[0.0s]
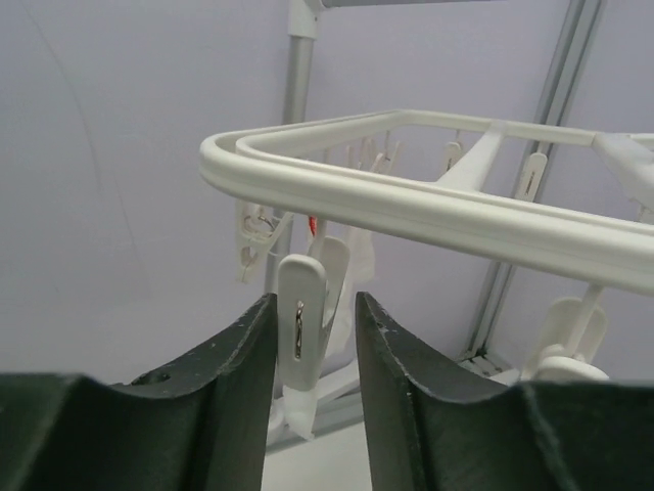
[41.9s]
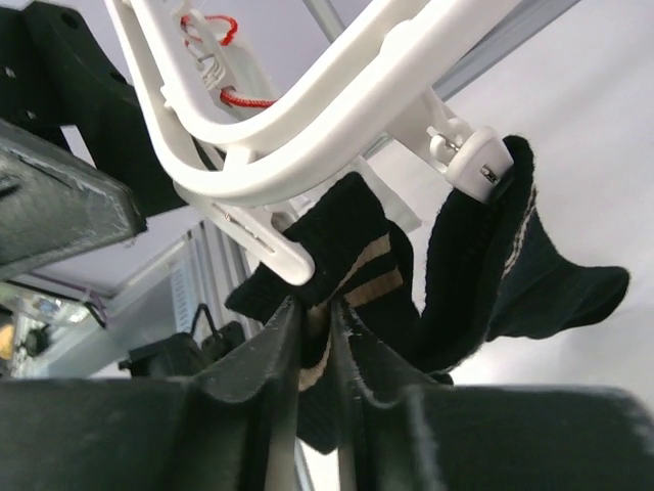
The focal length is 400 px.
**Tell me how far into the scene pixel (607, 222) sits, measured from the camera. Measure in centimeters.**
Maybe 36.1 cm.

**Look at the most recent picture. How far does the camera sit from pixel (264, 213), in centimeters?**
Pixel (264, 213) sits about 13.1 cm away.

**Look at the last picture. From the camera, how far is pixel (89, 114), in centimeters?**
It's roughly 16.7 cm from the lens.

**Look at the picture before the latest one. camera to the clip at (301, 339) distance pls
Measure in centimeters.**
12.7 cm, roughly.

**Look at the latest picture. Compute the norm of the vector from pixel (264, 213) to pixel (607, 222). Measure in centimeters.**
~36.0 cm

